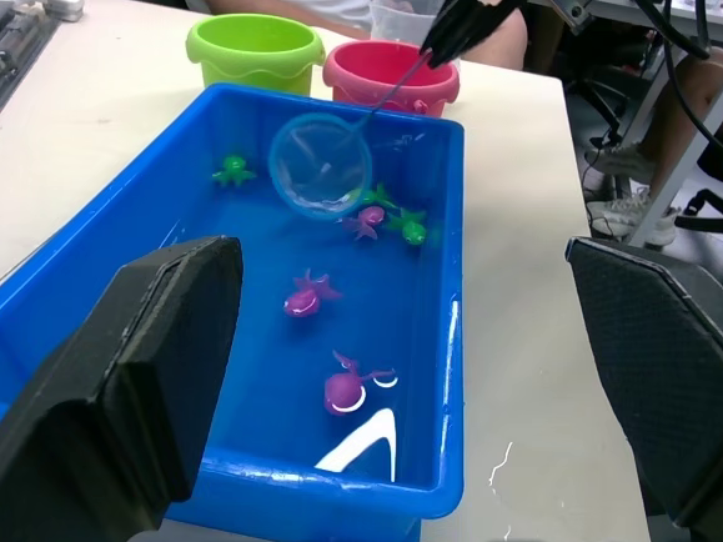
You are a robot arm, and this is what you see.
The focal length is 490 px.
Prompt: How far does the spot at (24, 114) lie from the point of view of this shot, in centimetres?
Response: ~43.9 centimeters

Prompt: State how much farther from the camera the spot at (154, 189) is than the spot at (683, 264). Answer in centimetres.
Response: ~20.6 centimeters

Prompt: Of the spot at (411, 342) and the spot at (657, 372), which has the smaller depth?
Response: The spot at (657, 372)

